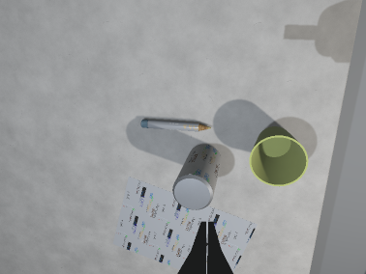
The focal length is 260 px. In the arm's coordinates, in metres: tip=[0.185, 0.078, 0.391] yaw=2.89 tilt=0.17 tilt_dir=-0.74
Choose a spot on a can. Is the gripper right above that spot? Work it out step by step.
Can: pixel (198, 178)
Where the gripper would land: (239, 88)
Gap right in the image ~ -0.054 m
Gap up in the image ~ -0.116 m
Image right, in the arm's axes = (cos(yaw), sin(yaw)) = (cos(2.89), sin(2.89)) = (-0.969, 0.249)
Image up, in the arm's axes = (-sin(yaw), cos(yaw)) = (-0.249, -0.969)
Move = gap right * image right + gap up * image up = -0.054 * (-0.969, 0.249) + (-0.116) * (-0.249, -0.969) = (0.081, 0.099) m
Target = tip + move = (0.185, 0.078) + (0.081, 0.099) = (0.266, 0.177) m
Length of the move = sqrt(0.081**2 + 0.099**2) = 0.128 m
Lined up (within 0.02 m)? 0.128 >= 0.02, so no
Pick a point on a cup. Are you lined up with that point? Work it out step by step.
Cup: pixel (278, 157)
Where the gripper would land: (239, 88)
Gap right in the image ~ 0.078 m
Gap up in the image ~ -0.130 m
Image right, in the arm's axes = (cos(yaw), sin(yaw)) = (cos(2.89), sin(2.89)) = (-0.969, 0.249)
Image up, in the arm's axes = (-sin(yaw), cos(yaw)) = (-0.249, -0.969)
Move = gap right * image right + gap up * image up = 0.078 * (-0.969, 0.249) + (-0.130) * (-0.249, -0.969) = (-0.043, 0.145) m
Target = tip + move = (0.185, 0.078) + (-0.043, 0.145) = (0.142, 0.223) m
Length of the move = sqrt((-0.043)**2 + 0.145**2) = 0.151 m
Lined up (within 0.02 m)? 0.151 >= 0.02, so no
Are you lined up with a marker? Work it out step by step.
Marker: pixel (173, 125)
Where the gripper would land: (239, 88)
Gap right in the image ~ -0.121 m
Gap up in the image ~ -0.072 m
Image right, in the arm's axes = (cos(yaw), sin(yaw)) = (cos(2.89), sin(2.89)) = (-0.969, 0.249)
Image up, in the arm's axes = (-sin(yaw), cos(yaw)) = (-0.249, -0.969)
Move = gap right * image right + gap up * image up = -0.121 * (-0.969, 0.249) + (-0.072) * (-0.249, -0.969) = (0.135, 0.040) m
Target = tip + move = (0.185, 0.078) + (0.135, 0.040) = (0.320, 0.118) m
Length of the move = sqrt(0.135**2 + 0.040**2) = 0.141 m
Lined up (within 0.02 m)? 0.141 >= 0.02, so no
